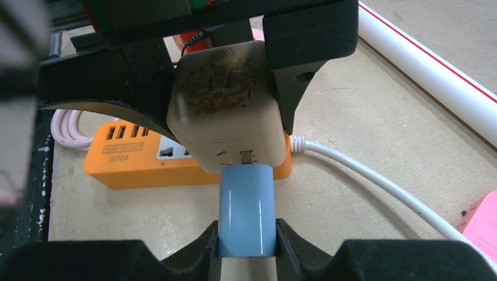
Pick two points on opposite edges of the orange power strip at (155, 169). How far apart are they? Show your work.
Physical size: about 8.3 cm
Edge pixels: (91, 144), (194, 184)
Apparent size = sqrt((194 - 91)^2 + (184 - 144)^2) = 110 px
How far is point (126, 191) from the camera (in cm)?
20.2
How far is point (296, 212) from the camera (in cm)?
9.6
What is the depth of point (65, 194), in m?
0.211
